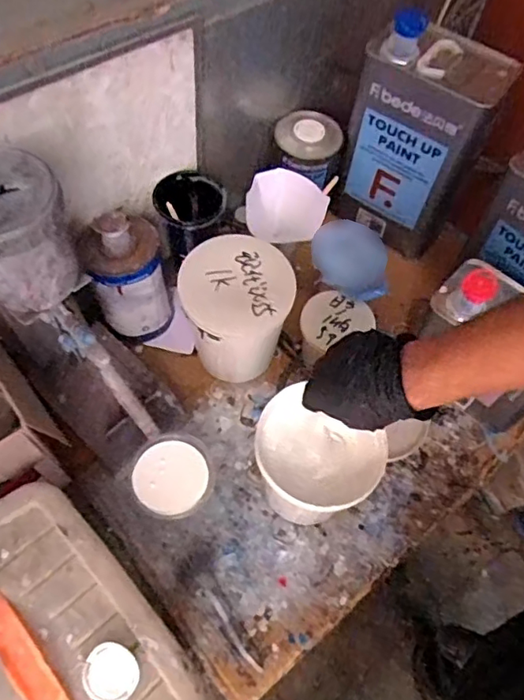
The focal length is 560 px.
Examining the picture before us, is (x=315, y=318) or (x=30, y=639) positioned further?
(x=315, y=318)

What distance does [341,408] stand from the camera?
515mm

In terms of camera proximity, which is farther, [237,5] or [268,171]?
[268,171]

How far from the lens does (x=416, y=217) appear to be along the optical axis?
85.4 cm

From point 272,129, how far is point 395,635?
3.372 feet

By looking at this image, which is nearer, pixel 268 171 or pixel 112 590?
pixel 112 590

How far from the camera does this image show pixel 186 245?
0.781 m

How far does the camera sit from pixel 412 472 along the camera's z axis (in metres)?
0.724

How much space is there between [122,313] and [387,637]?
89.6 cm

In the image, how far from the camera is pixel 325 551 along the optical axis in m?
0.673

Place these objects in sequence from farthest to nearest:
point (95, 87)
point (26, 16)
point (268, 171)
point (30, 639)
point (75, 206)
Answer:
point (268, 171) > point (75, 206) > point (95, 87) > point (26, 16) > point (30, 639)

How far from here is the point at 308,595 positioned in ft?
2.119

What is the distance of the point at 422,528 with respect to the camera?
68.7 cm

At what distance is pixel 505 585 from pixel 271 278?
969mm

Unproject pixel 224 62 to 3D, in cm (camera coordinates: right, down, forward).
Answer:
(-5.0, -38.1, 74.2)

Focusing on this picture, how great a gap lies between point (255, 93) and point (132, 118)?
0.792ft

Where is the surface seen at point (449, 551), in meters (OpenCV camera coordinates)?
(0.426, 0.459, 1.269)

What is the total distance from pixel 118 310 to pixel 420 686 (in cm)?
97.7

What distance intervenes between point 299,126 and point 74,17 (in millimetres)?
379

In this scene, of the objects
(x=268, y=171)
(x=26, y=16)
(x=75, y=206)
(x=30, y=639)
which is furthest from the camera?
(x=268, y=171)

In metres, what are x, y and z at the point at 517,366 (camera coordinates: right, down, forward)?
(0.173, 0.011, 0.378)

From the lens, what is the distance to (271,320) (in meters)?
0.666

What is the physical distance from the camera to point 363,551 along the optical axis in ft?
2.195
